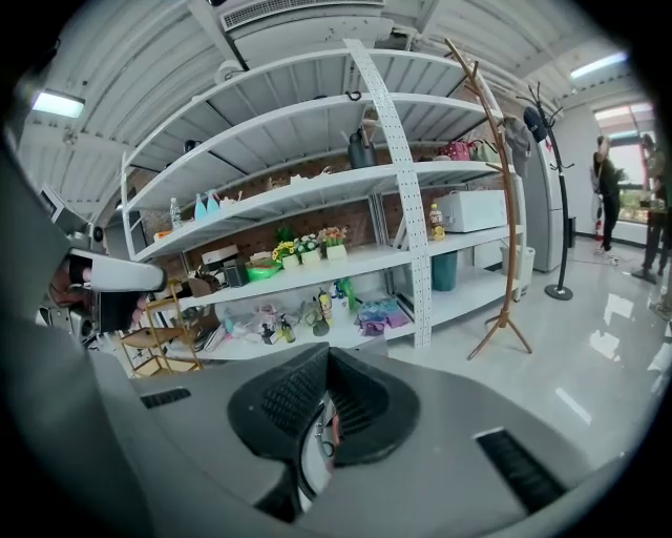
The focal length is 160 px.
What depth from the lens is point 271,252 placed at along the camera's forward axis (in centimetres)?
127.5

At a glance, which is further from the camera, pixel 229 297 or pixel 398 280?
pixel 398 280

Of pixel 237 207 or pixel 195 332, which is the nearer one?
pixel 237 207

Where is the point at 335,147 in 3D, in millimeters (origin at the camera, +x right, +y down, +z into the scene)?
(25, -976, 1081)

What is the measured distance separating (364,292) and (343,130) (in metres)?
1.282

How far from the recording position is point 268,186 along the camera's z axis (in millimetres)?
937

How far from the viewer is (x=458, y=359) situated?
2.253 feet

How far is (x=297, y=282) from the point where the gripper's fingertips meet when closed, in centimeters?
69.1

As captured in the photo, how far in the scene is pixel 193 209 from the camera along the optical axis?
1.285 meters

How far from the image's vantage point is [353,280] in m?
1.443

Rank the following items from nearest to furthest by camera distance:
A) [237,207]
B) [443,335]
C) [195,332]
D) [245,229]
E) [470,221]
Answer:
1. [237,207]
2. [470,221]
3. [443,335]
4. [195,332]
5. [245,229]

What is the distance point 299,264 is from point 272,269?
207mm

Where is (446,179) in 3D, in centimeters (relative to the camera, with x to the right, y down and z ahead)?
(91.6, -73.3, 101.2)

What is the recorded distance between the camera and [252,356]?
2.880 ft

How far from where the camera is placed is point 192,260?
141.8cm

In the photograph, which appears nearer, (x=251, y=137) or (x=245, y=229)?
(x=251, y=137)

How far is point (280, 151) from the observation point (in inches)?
38.31

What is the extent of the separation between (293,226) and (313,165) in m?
0.562

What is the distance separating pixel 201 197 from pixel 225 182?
12.51 inches

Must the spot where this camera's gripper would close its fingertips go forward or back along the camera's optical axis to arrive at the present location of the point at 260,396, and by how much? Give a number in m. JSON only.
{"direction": "back", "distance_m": 0.057}

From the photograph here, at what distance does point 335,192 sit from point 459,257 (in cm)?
141.0

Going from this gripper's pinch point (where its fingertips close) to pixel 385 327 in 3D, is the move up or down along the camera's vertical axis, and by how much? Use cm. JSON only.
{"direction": "down", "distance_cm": 28.1}

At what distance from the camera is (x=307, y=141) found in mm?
915

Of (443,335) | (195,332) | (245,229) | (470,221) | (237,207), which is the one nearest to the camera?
(237,207)

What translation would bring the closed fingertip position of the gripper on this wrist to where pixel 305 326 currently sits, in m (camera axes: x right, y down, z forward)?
(-0.185, 0.340, 0.978)

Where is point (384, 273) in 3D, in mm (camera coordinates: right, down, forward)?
(461, 27, 1360)

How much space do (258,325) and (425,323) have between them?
42.88 inches
